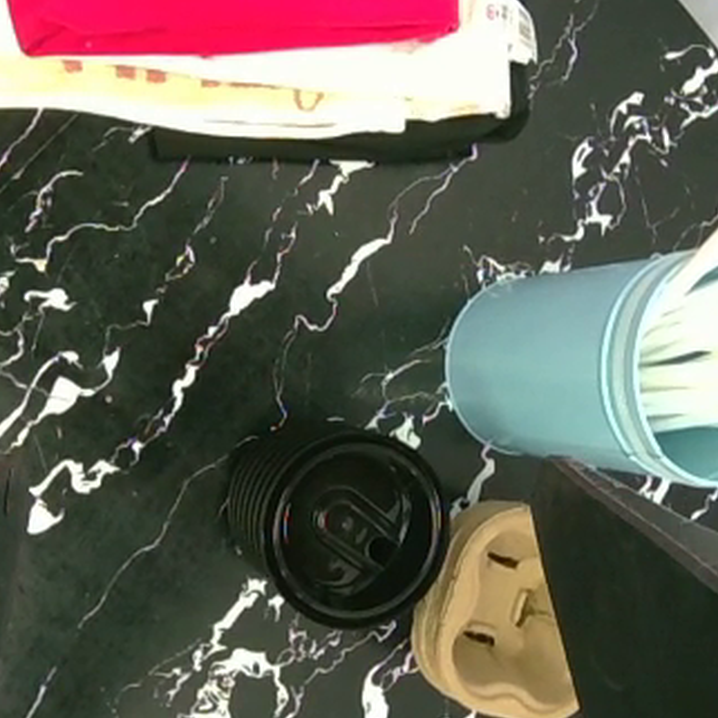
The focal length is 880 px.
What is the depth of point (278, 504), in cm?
38.6
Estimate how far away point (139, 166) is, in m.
0.452
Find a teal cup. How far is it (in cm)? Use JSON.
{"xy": [540, 361], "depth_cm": 42.8}
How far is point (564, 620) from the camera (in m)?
0.134
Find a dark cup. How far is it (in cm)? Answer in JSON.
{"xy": [336, 513], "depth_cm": 41.0}
